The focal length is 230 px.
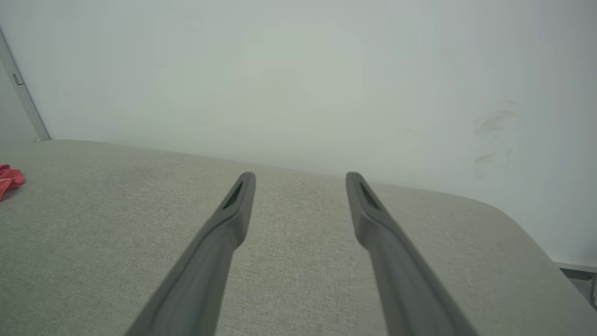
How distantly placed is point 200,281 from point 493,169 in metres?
0.736

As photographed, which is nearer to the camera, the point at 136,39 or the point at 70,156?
the point at 70,156

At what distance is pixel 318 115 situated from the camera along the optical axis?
1.918ft

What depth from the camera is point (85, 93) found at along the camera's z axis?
67.7 centimetres

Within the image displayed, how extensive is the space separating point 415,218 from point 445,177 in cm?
32.1

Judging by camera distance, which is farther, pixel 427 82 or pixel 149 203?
pixel 427 82

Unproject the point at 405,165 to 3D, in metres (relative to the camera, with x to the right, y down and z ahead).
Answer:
(0.291, 0.000, 0.607)

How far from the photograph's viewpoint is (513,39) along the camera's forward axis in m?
0.442

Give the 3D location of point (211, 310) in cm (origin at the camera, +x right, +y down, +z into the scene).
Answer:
(-2.4, 4.1, 6.2)

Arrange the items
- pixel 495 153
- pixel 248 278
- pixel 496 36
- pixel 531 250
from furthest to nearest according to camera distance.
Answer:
1. pixel 495 153
2. pixel 496 36
3. pixel 531 250
4. pixel 248 278

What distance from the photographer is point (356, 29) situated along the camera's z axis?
0.488m

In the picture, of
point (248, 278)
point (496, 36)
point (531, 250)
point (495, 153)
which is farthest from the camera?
point (495, 153)

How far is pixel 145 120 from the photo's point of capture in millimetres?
682

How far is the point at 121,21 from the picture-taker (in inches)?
22.02

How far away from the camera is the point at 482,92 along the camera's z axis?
495 mm

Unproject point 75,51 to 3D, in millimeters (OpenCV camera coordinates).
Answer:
(-634, -328, 618)

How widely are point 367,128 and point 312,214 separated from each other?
32.9 centimetres

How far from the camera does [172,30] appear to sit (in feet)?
1.806

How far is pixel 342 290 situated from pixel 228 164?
0.331 metres

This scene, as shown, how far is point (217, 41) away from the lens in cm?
54.5

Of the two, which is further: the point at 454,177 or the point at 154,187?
the point at 454,177

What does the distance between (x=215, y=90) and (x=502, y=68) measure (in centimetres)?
67.2

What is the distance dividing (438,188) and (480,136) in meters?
0.166
